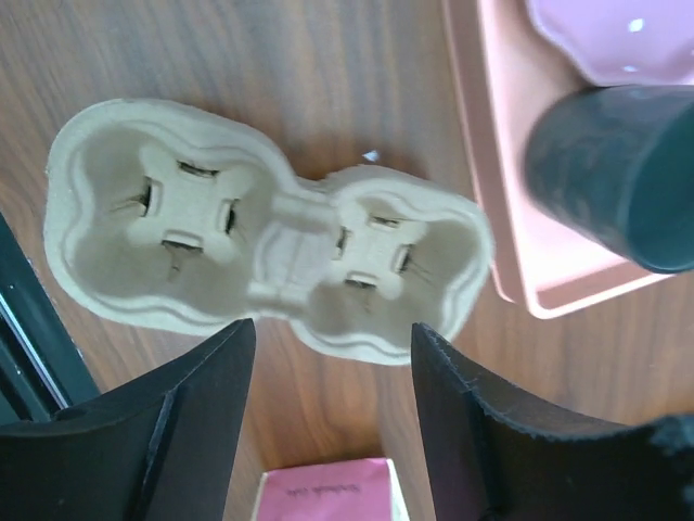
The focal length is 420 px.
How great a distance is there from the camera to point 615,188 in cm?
19.6

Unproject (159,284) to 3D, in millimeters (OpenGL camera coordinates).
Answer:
(-96, -10, -209)

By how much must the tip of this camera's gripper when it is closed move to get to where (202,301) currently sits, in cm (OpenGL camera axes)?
(-6.9, 0.6, -6.6)

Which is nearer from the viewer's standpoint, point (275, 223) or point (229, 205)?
point (275, 223)

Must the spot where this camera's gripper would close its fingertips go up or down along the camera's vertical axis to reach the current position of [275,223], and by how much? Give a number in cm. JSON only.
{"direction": "up", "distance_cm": 4.4}

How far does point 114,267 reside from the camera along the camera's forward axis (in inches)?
8.08

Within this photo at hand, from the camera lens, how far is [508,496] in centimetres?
6.2

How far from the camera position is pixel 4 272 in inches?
9.91

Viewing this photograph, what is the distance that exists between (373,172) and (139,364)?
0.21 metres

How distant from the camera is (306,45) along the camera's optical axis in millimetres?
234

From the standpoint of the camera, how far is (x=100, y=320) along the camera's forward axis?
0.27 metres

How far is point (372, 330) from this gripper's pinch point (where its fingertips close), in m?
0.10

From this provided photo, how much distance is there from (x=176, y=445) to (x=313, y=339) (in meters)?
0.14

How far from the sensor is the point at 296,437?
34.7 cm

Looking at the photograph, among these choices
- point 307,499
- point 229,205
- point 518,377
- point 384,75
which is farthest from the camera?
point 518,377

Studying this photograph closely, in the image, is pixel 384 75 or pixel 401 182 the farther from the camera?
pixel 384 75

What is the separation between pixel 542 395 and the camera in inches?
15.16

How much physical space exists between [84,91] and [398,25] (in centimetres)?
17.5

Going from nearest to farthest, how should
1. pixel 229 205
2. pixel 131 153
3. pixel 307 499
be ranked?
pixel 131 153
pixel 229 205
pixel 307 499

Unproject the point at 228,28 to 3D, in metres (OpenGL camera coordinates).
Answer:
(-0.067, 0.126, -0.224)

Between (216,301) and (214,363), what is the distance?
11.7 centimetres

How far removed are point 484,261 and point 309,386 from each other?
175 mm

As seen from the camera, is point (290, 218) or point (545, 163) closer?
point (290, 218)

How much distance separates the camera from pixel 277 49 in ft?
0.76

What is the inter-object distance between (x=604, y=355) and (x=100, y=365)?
1.353ft

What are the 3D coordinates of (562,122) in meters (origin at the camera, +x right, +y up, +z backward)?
(0.119, 0.081, -0.239)

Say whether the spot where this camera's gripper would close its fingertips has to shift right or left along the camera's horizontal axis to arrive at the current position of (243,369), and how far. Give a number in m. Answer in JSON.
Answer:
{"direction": "left", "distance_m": 0.027}
